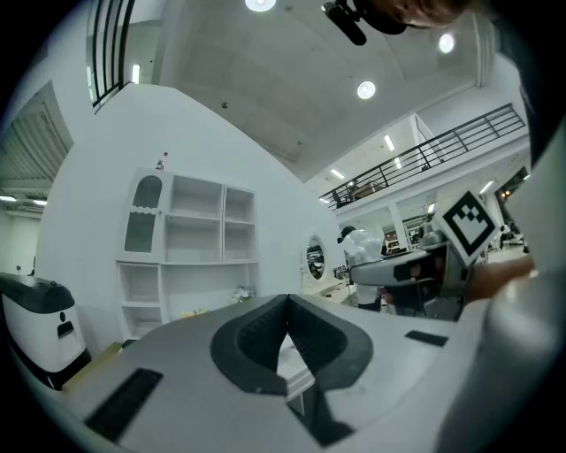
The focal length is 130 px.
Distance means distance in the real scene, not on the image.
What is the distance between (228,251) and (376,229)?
1.202 meters

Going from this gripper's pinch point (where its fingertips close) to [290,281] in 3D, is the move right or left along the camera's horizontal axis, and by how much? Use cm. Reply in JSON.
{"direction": "right", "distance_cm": 7.2}

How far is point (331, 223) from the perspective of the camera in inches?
96.21

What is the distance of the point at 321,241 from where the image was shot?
1.980 m

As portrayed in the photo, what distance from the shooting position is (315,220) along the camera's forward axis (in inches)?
83.65

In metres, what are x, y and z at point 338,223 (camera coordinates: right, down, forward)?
(1.131, -0.086, 2.641)

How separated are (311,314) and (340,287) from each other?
205.2 centimetres

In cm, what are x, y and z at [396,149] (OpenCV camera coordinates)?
(474.0, -326.5, 411.2)

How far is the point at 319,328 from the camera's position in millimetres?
67

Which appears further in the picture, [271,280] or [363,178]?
[363,178]

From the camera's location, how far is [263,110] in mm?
3487

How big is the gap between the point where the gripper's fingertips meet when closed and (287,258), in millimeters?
1481

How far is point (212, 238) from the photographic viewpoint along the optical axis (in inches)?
43.58

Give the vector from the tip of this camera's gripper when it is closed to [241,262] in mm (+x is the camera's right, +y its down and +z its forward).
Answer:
(-329, 214, 867)

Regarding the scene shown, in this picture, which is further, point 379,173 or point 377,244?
point 379,173

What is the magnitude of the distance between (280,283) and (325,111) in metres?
5.299

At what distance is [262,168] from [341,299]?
6.308ft

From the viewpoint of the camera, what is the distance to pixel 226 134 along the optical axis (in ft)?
4.921

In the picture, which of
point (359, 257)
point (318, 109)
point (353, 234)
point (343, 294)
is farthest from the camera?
point (318, 109)

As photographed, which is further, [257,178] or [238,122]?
[238,122]

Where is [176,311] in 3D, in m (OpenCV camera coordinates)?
(-0.835, 0.658, 0.764)

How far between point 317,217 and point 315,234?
1.389 ft

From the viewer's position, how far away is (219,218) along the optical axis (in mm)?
970

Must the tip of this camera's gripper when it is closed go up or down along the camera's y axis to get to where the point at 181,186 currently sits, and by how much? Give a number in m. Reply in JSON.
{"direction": "up", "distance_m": 0.405}

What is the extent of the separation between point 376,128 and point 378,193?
236.5 cm

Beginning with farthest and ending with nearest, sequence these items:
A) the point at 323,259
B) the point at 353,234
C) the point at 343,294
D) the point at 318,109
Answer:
the point at 318,109 → the point at 323,259 → the point at 343,294 → the point at 353,234

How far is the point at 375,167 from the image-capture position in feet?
11.817
